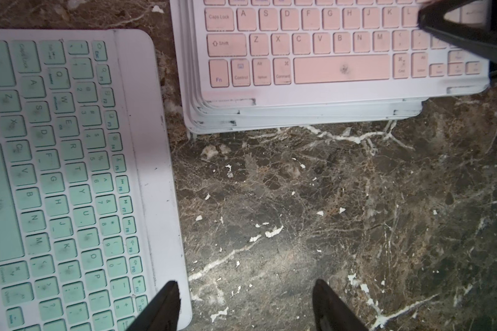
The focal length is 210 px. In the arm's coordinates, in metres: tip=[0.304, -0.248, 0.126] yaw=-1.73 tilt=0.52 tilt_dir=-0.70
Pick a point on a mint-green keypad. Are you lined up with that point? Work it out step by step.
Mint-green keypad: pixel (27, 196)
Going straight down, the gripper lands at: (211, 225)
Gap right in the image ≈ -0.141 m
Gap up in the image ≈ 0.032 m
Image right, in the arm's axes = (cos(yaw), sin(yaw)) = (cos(-1.73), sin(-1.73)) = (-0.159, -0.987)
Image up, in the arm's axes = (-sin(yaw), cos(yaw)) = (0.987, -0.159)
Move = gap right × image right + gap up × image up = -0.141 × (-0.159, -0.987) + 0.032 × (0.987, -0.159) = (0.054, 0.134) m
Target = tip + move = (0.304, -0.248) + (0.054, 0.134) = (0.358, -0.114) m
Distance to move = √(0.054² + 0.134²) = 0.144 m
Lined up (within 0.02 m)? 0.144 ≥ 0.02, so no
